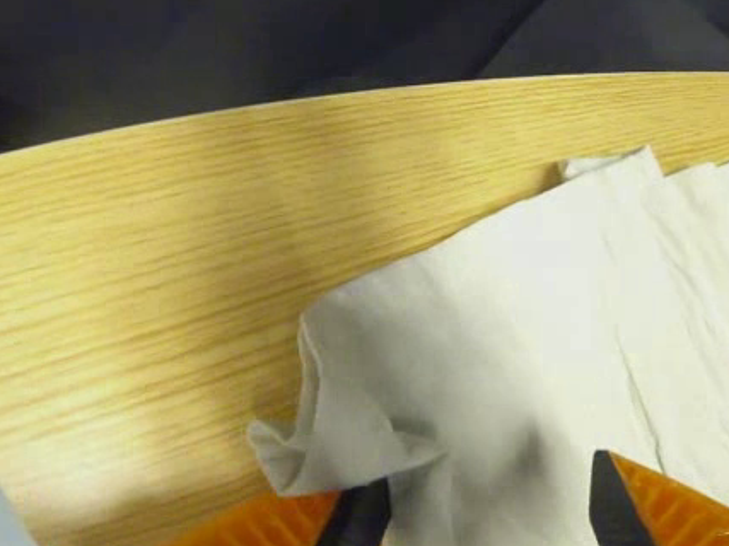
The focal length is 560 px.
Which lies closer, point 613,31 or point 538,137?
point 538,137

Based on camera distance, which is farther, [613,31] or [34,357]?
[613,31]

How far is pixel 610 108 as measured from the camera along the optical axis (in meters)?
0.26

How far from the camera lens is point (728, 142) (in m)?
0.30

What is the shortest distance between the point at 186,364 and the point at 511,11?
0.63 metres

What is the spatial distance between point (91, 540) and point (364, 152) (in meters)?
0.17

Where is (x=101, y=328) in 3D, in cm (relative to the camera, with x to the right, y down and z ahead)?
(-7.8, 1.9, 14.7)

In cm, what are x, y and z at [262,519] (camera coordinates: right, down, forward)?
(-2.6, 6.2, 11.1)

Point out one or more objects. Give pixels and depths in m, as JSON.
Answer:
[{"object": "light wooden table", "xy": [147, 261], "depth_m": 0.158}]

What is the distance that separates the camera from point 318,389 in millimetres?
157

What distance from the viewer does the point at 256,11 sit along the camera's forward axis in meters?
0.51

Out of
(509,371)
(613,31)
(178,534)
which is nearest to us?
(178,534)

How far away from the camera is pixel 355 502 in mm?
123

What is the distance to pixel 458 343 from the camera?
0.585 ft

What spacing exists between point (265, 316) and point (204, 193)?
49 mm

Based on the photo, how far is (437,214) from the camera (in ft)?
0.65

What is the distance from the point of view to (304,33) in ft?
1.87

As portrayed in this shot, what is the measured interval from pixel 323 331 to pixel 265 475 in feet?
0.17
